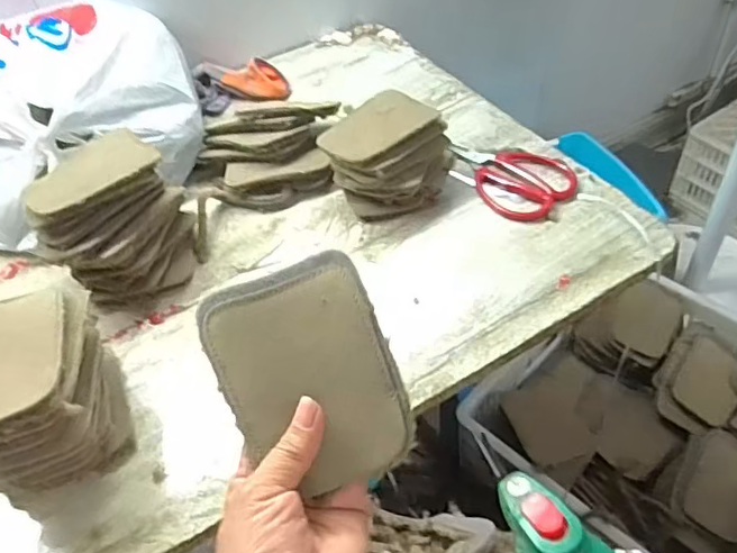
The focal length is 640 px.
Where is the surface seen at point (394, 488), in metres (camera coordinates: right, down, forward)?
(0.040, 0.322, 0.974)

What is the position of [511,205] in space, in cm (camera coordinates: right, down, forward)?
(15.2, -7.5, 67.3)

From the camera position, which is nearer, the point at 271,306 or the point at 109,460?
the point at 271,306

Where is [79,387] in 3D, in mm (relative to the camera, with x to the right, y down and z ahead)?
(-212, 81, 475)

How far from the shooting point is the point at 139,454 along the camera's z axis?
50.6 centimetres

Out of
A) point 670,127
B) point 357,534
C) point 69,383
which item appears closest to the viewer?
point 357,534

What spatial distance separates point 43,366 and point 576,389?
786mm

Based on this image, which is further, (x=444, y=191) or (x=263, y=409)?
(x=444, y=191)

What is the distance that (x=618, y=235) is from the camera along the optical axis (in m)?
0.63

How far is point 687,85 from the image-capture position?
1.62 meters

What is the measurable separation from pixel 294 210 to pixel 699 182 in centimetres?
106.6

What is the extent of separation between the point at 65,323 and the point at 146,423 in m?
0.11

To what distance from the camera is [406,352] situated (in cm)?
55.0

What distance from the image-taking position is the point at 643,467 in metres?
0.89

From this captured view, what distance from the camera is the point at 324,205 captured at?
708 millimetres

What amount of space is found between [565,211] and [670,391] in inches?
16.36

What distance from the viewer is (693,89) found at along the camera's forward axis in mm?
1603

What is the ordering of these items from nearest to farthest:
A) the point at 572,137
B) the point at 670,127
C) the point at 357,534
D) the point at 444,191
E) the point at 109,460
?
1. the point at 357,534
2. the point at 109,460
3. the point at 444,191
4. the point at 572,137
5. the point at 670,127

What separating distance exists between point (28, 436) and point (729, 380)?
89.1 centimetres

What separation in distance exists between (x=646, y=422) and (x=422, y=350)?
0.54m

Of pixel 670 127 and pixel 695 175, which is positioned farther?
pixel 670 127

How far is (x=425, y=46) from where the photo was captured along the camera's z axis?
1268 millimetres

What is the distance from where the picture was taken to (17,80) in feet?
2.06
